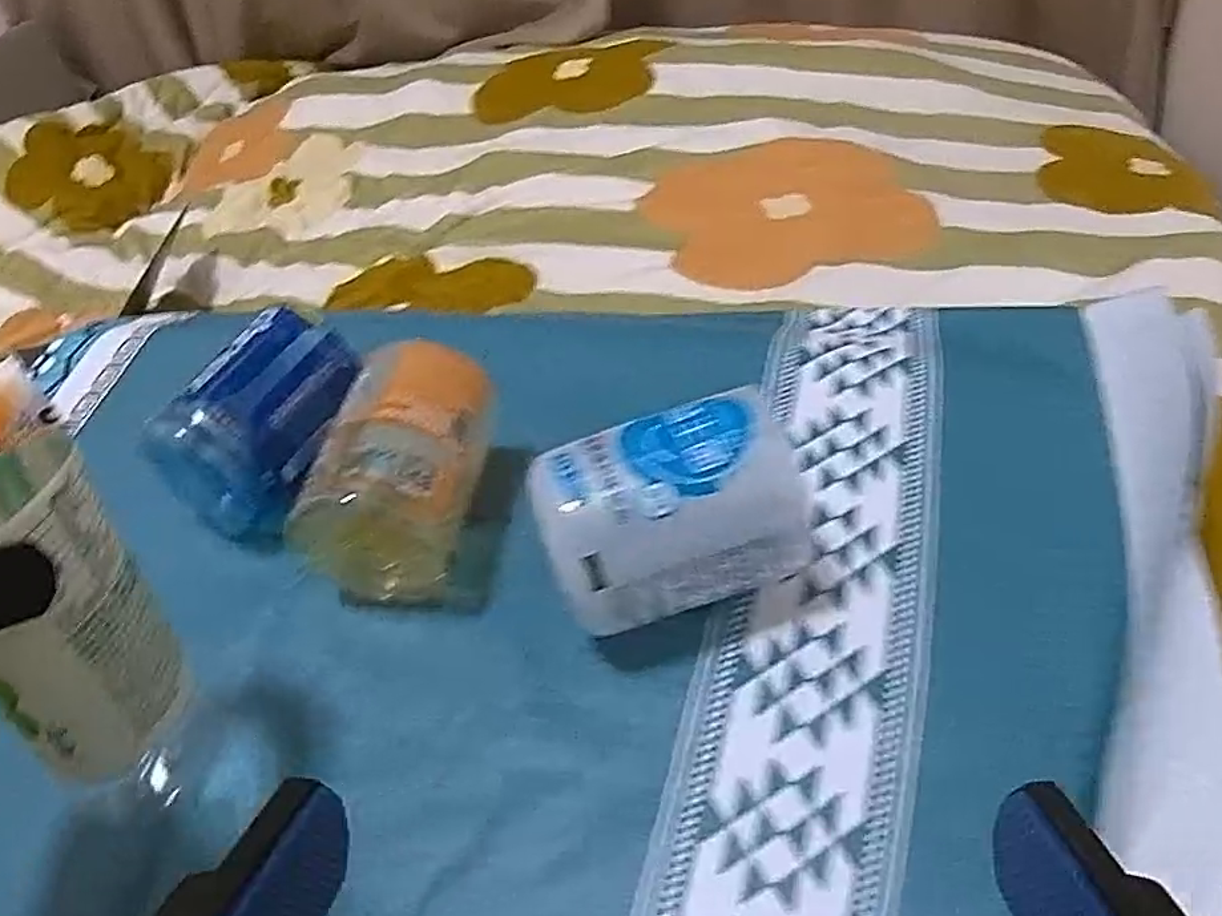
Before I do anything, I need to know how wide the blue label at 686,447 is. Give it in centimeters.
approx. 3.5 cm
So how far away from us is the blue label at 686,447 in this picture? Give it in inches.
approx. 9.1 in
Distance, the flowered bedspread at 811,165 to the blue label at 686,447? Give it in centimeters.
approx. 66.9 cm
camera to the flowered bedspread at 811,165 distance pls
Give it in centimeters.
approx. 76.2 cm
